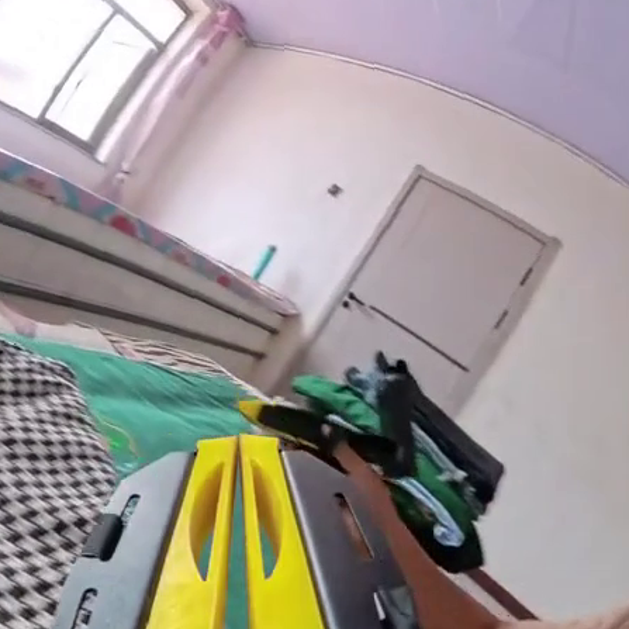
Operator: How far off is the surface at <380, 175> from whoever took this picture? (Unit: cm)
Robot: 345 cm.
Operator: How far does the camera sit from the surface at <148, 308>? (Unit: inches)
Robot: 83 in.
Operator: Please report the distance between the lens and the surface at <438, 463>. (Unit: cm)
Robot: 83 cm.
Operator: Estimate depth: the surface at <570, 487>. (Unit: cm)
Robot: 241 cm.
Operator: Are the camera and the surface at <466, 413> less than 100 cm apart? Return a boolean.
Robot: False
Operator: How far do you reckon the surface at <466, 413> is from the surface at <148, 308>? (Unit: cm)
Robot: 228 cm.
